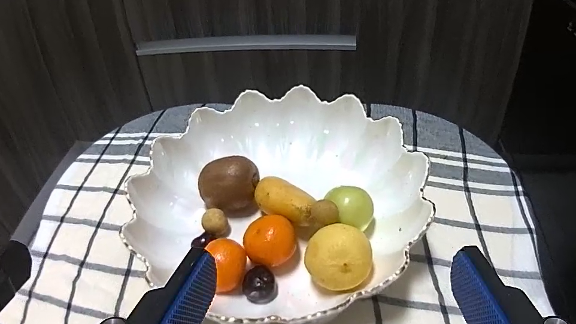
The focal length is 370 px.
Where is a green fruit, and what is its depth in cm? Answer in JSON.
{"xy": [353, 205], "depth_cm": 31.5}
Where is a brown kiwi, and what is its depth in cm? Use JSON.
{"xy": [228, 182], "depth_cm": 33.8}
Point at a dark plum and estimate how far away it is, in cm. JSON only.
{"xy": [259, 283], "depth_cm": 28.2}
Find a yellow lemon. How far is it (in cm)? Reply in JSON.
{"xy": [338, 257], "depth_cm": 26.4}
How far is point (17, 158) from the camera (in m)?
0.795
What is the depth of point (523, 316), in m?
0.077
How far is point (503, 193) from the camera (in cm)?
39.0
